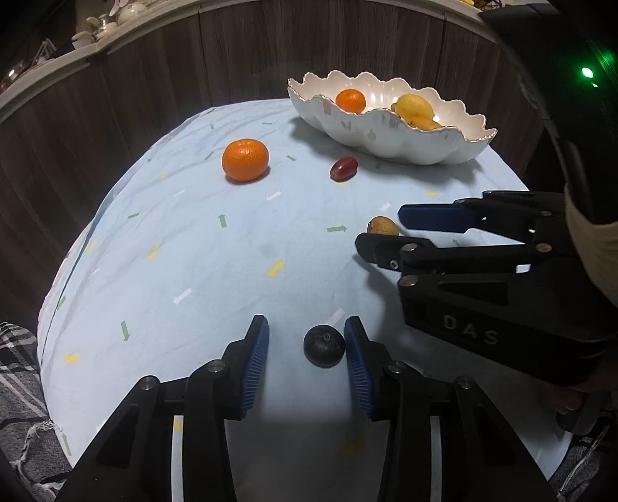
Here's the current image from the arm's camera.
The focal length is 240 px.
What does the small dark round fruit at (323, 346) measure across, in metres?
0.021 m
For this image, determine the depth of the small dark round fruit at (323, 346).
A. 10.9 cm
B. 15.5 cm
A. 10.9 cm
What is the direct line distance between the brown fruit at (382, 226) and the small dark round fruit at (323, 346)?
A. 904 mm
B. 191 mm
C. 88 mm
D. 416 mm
C. 88 mm
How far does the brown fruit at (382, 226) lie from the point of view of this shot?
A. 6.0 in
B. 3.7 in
A. 6.0 in
